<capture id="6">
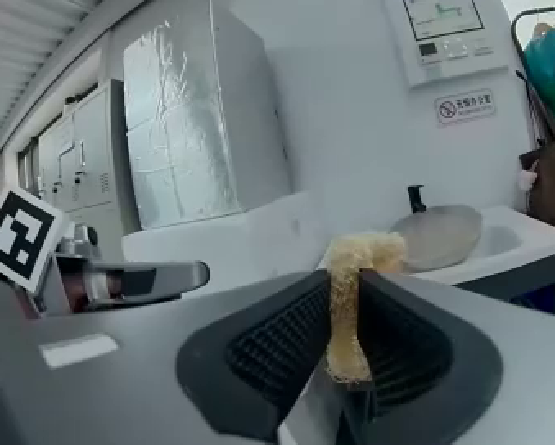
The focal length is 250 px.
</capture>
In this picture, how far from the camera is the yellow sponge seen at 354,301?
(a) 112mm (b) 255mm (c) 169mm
(a) 112mm
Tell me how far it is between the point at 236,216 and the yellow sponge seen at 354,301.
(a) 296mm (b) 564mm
(b) 564mm
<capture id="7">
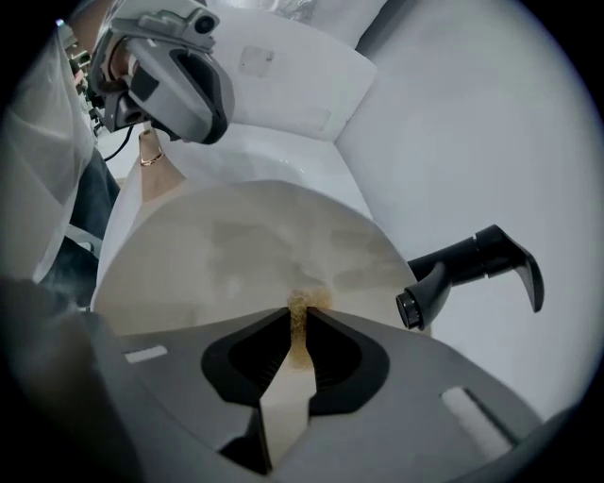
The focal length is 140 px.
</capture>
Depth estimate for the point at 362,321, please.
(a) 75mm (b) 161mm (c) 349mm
(a) 75mm
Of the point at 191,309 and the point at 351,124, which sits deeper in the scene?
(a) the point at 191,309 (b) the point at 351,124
(b) the point at 351,124
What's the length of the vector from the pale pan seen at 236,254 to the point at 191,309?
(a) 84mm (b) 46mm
(a) 84mm
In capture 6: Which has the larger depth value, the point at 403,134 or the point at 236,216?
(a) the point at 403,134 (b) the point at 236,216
(a) the point at 403,134
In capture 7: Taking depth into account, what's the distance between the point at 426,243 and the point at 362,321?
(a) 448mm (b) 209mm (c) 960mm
(b) 209mm
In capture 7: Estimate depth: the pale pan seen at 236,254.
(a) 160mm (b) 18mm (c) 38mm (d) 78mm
(a) 160mm
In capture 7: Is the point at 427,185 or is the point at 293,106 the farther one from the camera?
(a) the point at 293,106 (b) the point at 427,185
(a) the point at 293,106
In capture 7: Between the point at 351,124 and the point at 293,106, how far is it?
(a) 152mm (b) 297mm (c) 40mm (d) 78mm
(a) 152mm
